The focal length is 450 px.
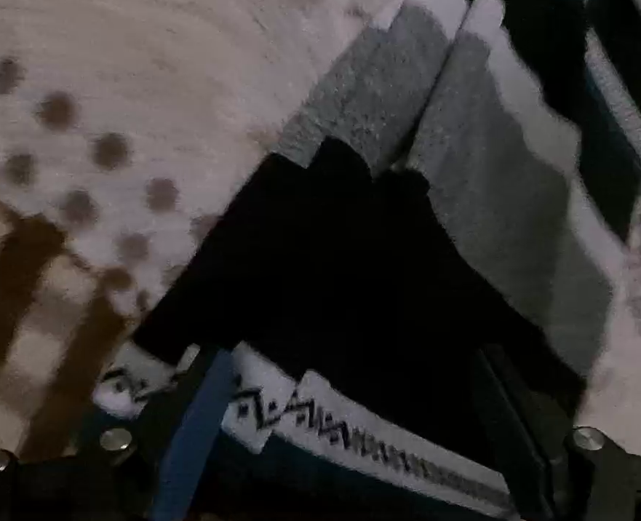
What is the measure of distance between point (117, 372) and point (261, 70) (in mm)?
110

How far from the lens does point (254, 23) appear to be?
143mm

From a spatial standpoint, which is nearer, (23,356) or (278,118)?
(23,356)

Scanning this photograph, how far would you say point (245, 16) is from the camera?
0.462 ft

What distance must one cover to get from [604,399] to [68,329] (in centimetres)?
39.6

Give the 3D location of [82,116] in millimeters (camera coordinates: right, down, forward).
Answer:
(-73, -42, 117)

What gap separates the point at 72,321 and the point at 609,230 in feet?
1.131

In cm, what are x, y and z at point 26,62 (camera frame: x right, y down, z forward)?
(-9.1, -5.8, 10.5)

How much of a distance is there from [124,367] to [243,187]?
69 mm

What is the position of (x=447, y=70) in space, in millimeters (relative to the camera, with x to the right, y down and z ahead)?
(57, -86, 185)

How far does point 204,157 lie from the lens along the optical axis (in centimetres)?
13.7

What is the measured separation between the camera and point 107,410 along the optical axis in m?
0.122

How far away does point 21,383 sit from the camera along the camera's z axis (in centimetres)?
10.9

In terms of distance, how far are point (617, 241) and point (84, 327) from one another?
36.0cm

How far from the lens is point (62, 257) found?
11.5 centimetres

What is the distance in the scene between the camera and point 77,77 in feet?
0.377

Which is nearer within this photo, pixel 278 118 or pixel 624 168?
pixel 278 118

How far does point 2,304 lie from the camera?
10.5 cm

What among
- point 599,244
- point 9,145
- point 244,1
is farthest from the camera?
point 599,244

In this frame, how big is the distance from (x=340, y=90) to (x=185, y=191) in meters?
0.070

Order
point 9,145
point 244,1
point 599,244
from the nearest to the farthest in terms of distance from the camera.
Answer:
point 9,145 → point 244,1 → point 599,244

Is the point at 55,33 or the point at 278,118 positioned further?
the point at 278,118

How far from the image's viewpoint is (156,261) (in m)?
0.130
